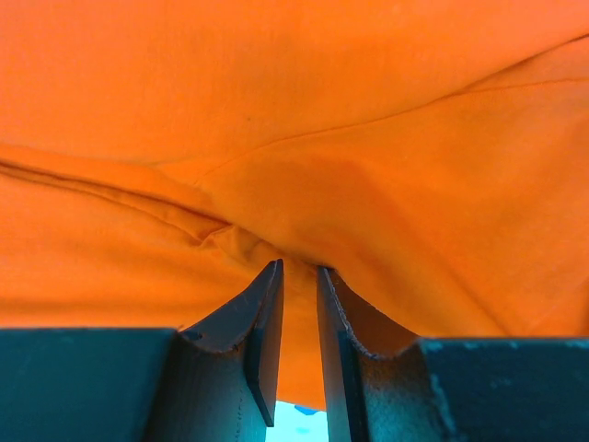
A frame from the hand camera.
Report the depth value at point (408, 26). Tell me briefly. The distance from the camera to point (408, 26) is 12.4 cm.
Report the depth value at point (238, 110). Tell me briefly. The distance from the camera to point (238, 110) is 14.2 cm.
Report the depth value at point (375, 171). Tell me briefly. The distance from the camera to point (375, 171) is 14.7 cm.
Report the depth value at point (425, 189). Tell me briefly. The distance from the camera to point (425, 189) is 15.2 cm.
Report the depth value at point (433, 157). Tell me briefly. The distance from the camera to point (433, 157) is 14.5 cm.
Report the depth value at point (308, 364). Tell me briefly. The distance from the camera to point (308, 364) is 19.5 cm.
